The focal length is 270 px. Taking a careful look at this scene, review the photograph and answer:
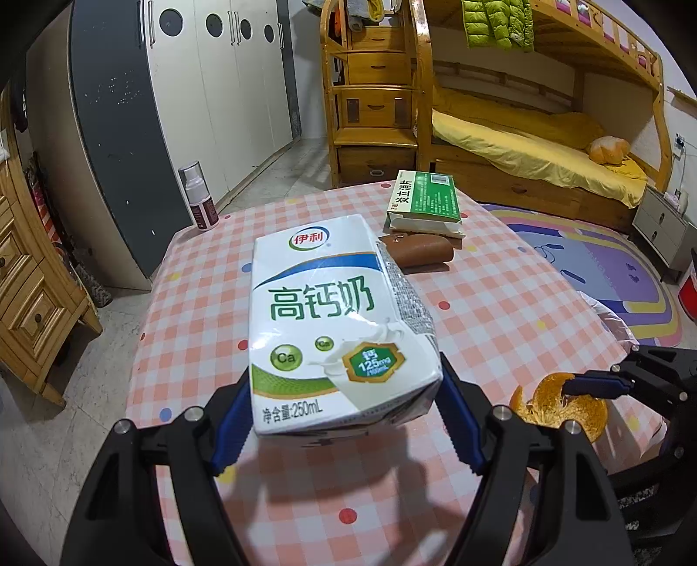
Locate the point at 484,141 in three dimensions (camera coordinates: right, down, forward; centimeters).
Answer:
(62.8, -70.3, 96.8)

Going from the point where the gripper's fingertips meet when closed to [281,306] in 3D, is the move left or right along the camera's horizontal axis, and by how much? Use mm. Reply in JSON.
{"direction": "left", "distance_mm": 27}

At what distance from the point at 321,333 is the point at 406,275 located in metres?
0.148

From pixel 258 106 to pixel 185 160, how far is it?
84.0 centimetres

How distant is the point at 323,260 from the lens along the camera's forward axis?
0.125 m

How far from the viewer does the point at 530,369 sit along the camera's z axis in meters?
0.156

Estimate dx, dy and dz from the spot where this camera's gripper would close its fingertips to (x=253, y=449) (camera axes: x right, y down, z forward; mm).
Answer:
(-56, 58, 4)

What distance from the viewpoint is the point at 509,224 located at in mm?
1058

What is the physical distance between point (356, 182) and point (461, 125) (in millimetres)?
647

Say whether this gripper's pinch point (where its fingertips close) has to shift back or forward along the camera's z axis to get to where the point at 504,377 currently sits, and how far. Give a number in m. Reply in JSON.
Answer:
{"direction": "forward", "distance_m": 0.024}

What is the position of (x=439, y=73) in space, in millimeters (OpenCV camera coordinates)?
(822, -1973, 1680)

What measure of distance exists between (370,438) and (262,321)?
0.093 meters

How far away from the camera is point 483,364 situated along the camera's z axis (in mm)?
165

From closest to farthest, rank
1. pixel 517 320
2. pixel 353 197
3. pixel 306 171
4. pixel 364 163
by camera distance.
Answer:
pixel 517 320, pixel 353 197, pixel 364 163, pixel 306 171

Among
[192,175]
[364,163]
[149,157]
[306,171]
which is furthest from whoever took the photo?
[306,171]

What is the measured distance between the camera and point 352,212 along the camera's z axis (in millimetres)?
322

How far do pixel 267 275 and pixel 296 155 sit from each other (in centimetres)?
215.9

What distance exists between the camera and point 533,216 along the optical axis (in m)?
1.112

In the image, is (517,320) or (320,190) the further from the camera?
(320,190)

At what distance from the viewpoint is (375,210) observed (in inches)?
12.69

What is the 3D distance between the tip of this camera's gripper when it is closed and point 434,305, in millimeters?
105

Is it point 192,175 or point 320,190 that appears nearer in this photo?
point 192,175

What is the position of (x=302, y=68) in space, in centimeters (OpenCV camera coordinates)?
(-42.0, -213.0, 183.1)

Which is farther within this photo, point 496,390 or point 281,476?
point 496,390

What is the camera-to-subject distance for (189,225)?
106.1 cm

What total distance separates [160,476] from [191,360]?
0.097 metres

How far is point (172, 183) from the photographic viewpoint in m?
0.893
